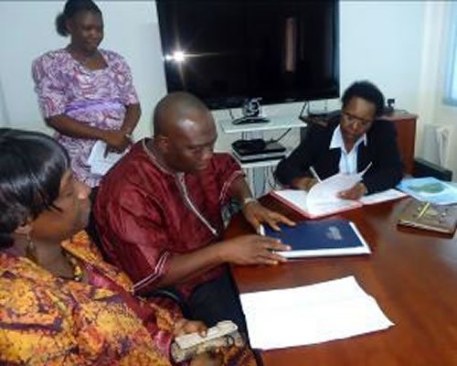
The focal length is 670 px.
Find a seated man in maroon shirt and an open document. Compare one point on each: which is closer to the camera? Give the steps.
Seated man in maroon shirt: at (182, 213), depth ~ 201.5 cm
Open document: at (311, 315), depth ~ 154.9 cm
Comparison: 154.9 < 201.5
Closer: open document
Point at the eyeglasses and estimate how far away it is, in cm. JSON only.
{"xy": [355, 119], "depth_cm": 246.0}
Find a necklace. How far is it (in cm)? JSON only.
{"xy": [75, 266], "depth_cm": 162.0}
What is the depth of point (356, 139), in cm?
255.7
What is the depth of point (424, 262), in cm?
173.8
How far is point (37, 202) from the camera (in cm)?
141.3
